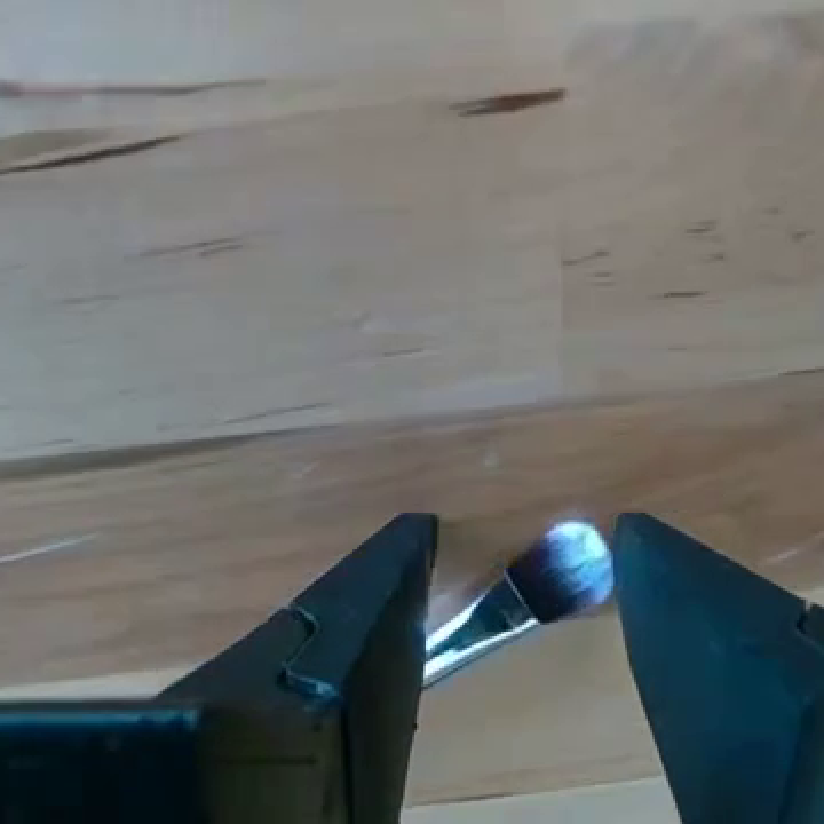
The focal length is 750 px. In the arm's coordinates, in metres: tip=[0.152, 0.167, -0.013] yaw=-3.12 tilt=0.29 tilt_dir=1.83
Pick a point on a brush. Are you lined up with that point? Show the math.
Brush: at (552, 584)
Going straight down, the gripper lands at: (531, 541)
Error right in the image ≈ 0.004 m
Error up in the image ≈ -0.007 m
Image right, in the arm's axes = (cos(yaw), sin(yaw)) = (cos(-3.12), sin(-3.12)) = (-1.000, -0.022)
Image up, in the arm's axes = (-sin(yaw), cos(yaw)) = (0.022, -1.000)
Move = error right × image right + error up × image up = 0.004 × (-1.000, -0.022) + (-0.007) × (0.022, -1.000) = (-0.004, 0.007) m
Target = tip + move = (0.152, 0.167) + (-0.004, 0.007) = (0.148, 0.174) m
Length of the move = √((-0.004)² + 0.007²) = 0.008 m
Lined up (within 0.02 m)? 0.008 < 0.02, so yes
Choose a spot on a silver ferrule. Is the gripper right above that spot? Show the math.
Silver ferrule: at (497, 619)
Going straight down, the gripper lands at: (531, 541)
Error right in the image ≈ -0.004 m
Error up in the image ≈ -0.014 m
Image right, in the arm's axes = (cos(yaw), sin(yaw)) = (cos(-3.12), sin(-3.12)) = (-1.000, -0.022)
Image up, in the arm's axes = (-sin(yaw), cos(yaw)) = (0.022, -1.000)
Move = error right × image right + error up × image up = -0.004 × (-1.000, -0.022) + (-0.014) × (0.022, -1.000) = (0.004, 0.014) m
Target = tip + move = (0.152, 0.167) + (0.004, 0.014) = (0.156, 0.181) m
Length of the move = √(0.004² + 0.014²) = 0.015 m
Lined up (within 0.02 m)? 0.015 < 0.02, so yes
